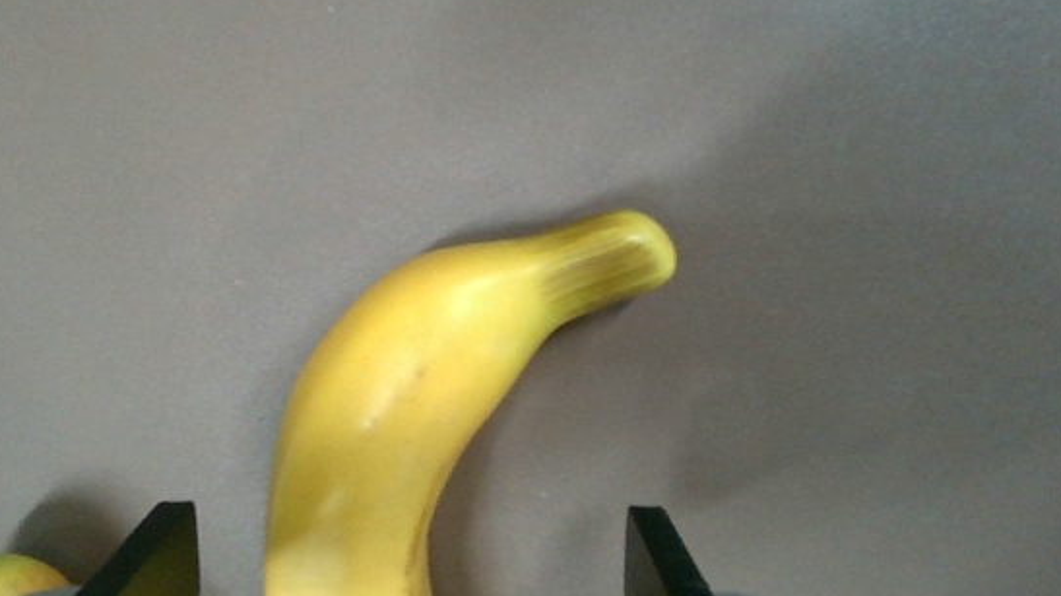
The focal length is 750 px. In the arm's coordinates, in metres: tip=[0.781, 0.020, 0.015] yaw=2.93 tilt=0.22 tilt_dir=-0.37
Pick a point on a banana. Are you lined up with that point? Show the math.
Banana: at (392, 447)
Going straight down, the gripper lands at: (411, 547)
Gap right in the picture ≈ 0.001 m
Gap up in the picture ≈ 0.028 m
Picture right, in the arm's axes = (cos(yaw), sin(yaw)) = (cos(2.93), sin(2.93)) = (-0.978, 0.210)
Picture up, in the arm's axes = (-sin(yaw), cos(yaw)) = (-0.210, -0.978)
Move = gap right * picture right + gap up * picture up = 0.001 * (-0.978, 0.210) + 0.028 * (-0.210, -0.978) = (-0.007, -0.027) m
New position = tip + move = (0.781, 0.020) + (-0.007, -0.027) = (0.774, -0.007) m
Distance to move = sqrt((-0.007)^2 + (-0.027)^2) = 0.028 m
Lined up (within 0.02 m)? 0.028 >= 0.02, so no
